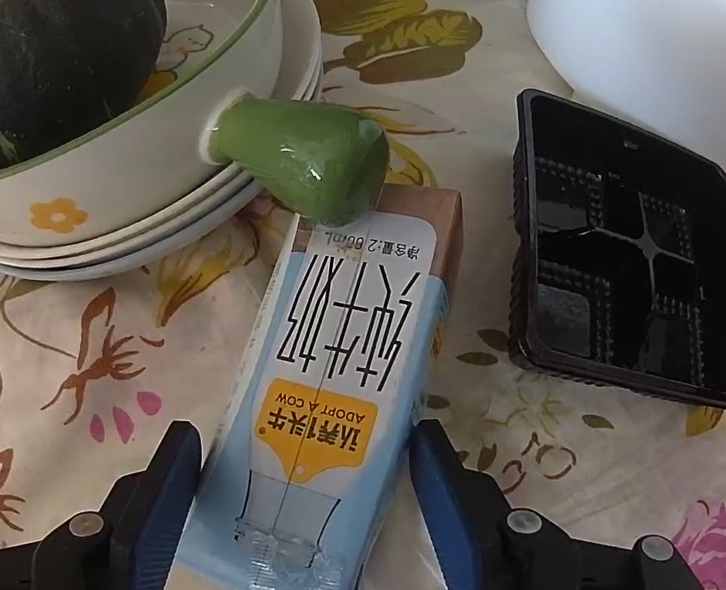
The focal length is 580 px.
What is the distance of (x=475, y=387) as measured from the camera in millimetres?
161

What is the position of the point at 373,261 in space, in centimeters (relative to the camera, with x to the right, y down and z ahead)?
(0.3, -0.8, 12.1)

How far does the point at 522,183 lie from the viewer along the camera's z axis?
6.65 inches

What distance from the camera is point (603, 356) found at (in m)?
0.163

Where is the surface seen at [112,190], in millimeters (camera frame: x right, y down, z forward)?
(-72, -31, 124)

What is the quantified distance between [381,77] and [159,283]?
150 millimetres

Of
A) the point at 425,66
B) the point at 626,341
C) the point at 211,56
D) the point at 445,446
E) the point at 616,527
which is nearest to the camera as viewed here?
the point at 445,446

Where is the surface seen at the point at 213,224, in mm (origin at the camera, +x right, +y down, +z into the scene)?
(-50, -24, 154)

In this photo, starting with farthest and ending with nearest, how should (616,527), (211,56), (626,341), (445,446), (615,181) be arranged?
(615,181)
(626,341)
(616,527)
(211,56)
(445,446)

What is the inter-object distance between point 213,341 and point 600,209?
0.168 meters

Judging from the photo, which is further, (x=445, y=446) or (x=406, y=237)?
(x=406, y=237)

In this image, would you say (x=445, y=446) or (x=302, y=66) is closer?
(x=445, y=446)

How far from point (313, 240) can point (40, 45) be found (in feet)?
0.337

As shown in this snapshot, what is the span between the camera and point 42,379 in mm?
144

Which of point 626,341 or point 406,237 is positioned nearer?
point 406,237

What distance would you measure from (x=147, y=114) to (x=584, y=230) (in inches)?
6.38

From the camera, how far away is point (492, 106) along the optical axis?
227mm

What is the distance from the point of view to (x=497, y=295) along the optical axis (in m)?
0.179

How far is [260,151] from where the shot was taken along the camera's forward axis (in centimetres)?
12.4

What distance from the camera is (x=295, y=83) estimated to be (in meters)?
0.157

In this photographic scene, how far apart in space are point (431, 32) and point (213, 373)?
0.742ft

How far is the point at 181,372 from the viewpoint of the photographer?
6.05 inches

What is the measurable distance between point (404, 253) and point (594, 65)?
0.592 feet
